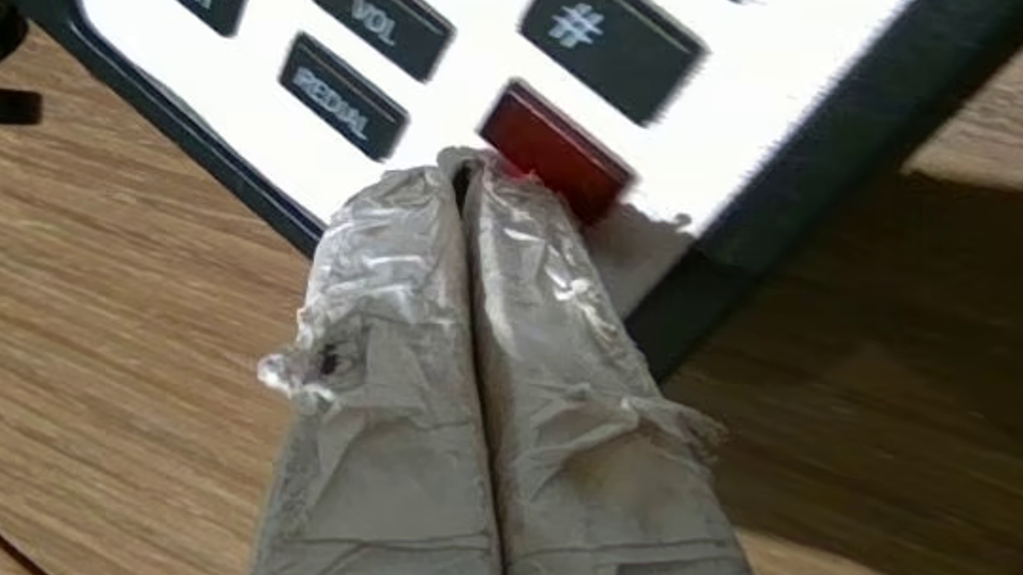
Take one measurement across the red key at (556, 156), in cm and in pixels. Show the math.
Real size ≈ 1.4 cm
Opposite edges: (496, 106), (617, 206)
Size in the image = sqrt((617 - 496)^2 + (206 - 106)^2) = 157 px
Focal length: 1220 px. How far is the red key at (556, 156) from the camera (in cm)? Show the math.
Distance from the camera = focal length * real size / size in the image = 1220 * 1.4 / 157 = 10.9 cm
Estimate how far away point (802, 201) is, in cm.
9.6
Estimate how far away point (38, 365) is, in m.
0.230
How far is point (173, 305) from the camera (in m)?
0.201
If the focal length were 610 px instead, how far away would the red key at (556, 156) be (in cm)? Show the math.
Distance from the camera = focal length * real size / size in the image = 610 * 1.4 / 157 = 5.4 cm
